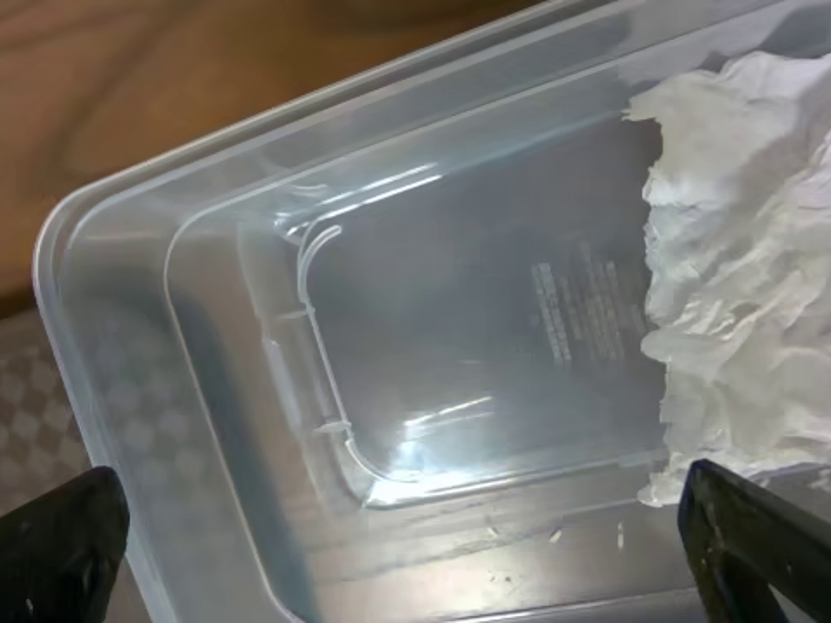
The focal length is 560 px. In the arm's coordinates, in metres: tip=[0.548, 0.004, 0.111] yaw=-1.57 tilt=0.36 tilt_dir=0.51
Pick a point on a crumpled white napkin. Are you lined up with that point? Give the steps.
Crumpled white napkin: pixel (778, 260)
Where the gripper would land: (449, 368)
Error right in the picture: about 0.091 m
Error up in the picture: about 0.042 m
Picture right, in the arm's axes = (cos(yaw), sin(yaw)) = (cos(-1.57), sin(-1.57)) = (0.001, -1.000)
Picture up, in the arm's axes = (-sin(yaw), cos(yaw)) = (1.000, 0.001)
Move = error right * picture right + error up * picture up = 0.091 * (0.001, -1.000) + 0.042 * (1.000, 0.001) = (0.042, -0.091) m
New position = tip + move = (0.548, 0.004) + (0.042, -0.091) = (0.590, -0.087) m
Distance to move = sqrt(0.042^2 + (-0.091)^2) = 0.100 m
Lined up (within 0.02 m)? 0.100 >= 0.02, so no
